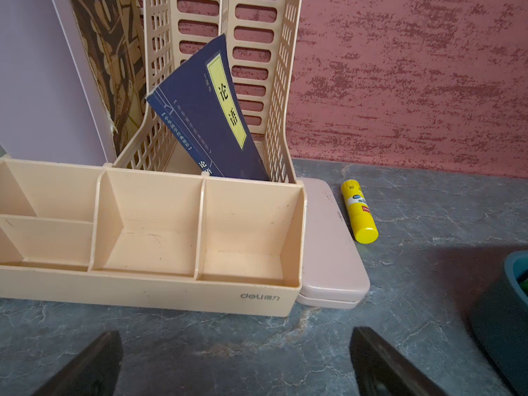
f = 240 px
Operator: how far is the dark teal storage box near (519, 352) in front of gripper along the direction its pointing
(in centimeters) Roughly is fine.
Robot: Approx. 5 cm.
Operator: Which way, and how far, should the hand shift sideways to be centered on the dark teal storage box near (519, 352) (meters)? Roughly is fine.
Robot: 0.21 m to the right.
